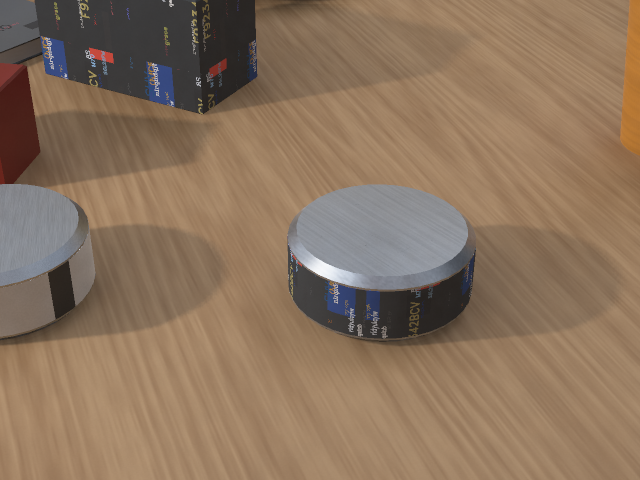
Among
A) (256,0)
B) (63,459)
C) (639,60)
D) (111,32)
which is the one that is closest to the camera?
(63,459)

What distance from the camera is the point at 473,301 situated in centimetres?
48.7

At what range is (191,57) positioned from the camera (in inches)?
24.77

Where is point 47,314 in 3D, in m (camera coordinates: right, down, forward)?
(-0.119, 0.033, 0.462)

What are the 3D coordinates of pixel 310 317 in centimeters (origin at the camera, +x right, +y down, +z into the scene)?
(-0.4, 3.4, 46.7)

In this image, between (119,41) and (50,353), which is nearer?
(50,353)

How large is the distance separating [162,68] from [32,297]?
0.23 meters

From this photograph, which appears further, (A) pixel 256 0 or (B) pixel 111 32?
(A) pixel 256 0

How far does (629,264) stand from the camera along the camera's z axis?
0.51 m

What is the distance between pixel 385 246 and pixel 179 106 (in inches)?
9.42

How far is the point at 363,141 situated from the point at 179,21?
0.424 ft

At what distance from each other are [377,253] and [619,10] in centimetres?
43.4

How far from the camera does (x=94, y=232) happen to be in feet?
1.76

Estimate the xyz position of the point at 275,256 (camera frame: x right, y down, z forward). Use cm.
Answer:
(-2.2, 0.8, 51.7)

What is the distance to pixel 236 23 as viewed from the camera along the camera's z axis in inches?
25.70

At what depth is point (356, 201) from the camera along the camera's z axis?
493mm

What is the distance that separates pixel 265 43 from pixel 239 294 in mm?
300

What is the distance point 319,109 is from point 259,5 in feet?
0.61

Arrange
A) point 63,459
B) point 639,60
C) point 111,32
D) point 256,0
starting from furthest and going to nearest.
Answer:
1. point 256,0
2. point 111,32
3. point 639,60
4. point 63,459

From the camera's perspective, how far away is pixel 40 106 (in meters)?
0.66

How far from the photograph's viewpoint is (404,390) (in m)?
0.43

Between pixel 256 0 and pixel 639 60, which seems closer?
pixel 639 60

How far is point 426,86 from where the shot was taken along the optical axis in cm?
68.3
